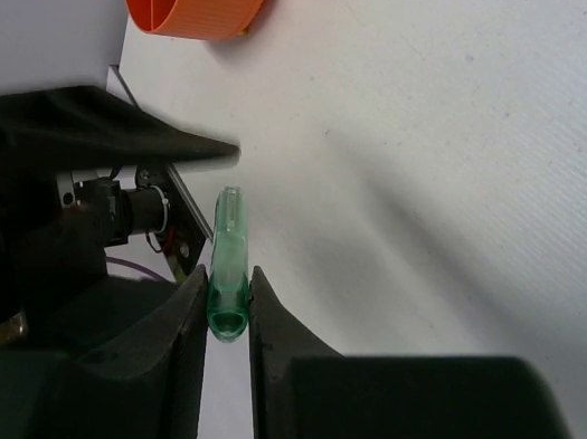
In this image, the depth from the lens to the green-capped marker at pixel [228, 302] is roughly 123 millimeters.
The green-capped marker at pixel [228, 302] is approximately 11 millimeters in width.
